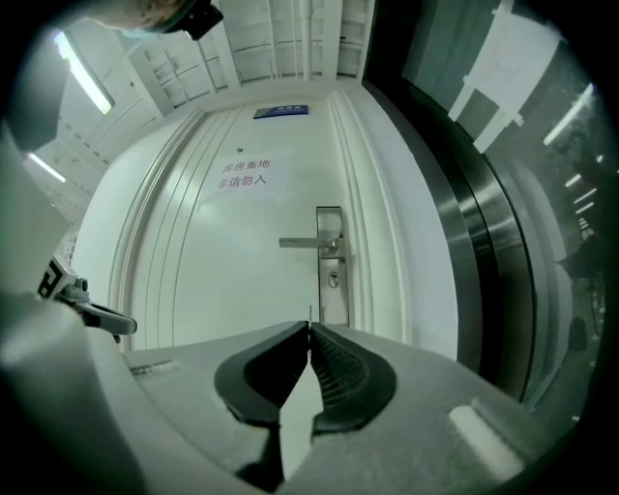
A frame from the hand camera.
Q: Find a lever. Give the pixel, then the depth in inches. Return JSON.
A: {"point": [308, 241], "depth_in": 12.4}
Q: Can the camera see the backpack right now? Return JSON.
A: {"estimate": false}
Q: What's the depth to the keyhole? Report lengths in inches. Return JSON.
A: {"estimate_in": 13.6}
